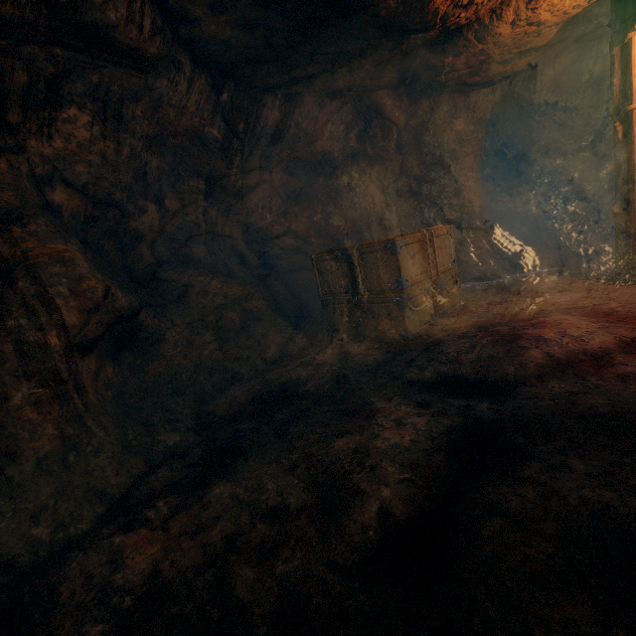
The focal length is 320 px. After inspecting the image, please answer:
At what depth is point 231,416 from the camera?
4.11 metres

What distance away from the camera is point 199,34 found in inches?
181

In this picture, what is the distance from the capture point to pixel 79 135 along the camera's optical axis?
4.14m

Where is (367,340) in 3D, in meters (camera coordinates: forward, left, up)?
(5.98, -0.92, -0.42)

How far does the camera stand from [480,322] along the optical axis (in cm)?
541

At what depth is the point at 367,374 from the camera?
14.5 feet

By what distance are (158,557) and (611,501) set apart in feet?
9.32

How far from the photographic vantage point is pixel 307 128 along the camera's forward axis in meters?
7.67

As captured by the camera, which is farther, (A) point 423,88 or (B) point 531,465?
(A) point 423,88

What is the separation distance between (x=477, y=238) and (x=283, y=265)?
5670 millimetres

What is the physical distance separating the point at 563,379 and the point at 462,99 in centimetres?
802

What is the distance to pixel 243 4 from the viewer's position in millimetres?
4223

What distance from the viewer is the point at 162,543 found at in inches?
88.0

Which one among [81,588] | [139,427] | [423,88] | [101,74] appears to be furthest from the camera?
[423,88]

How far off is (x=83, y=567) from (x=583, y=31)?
11332mm

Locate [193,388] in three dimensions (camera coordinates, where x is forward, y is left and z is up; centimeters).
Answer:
(475, 186, -105)

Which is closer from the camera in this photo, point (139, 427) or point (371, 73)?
point (139, 427)

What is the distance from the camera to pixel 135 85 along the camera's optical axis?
171 inches

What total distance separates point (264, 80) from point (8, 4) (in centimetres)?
414

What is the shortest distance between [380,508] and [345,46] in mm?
6884

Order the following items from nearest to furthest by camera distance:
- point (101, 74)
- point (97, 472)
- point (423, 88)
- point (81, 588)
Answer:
point (81, 588) < point (97, 472) < point (101, 74) < point (423, 88)

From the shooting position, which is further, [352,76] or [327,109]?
[327,109]

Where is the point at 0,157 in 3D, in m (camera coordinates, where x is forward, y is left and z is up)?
(3.42, 3.41, 1.73)
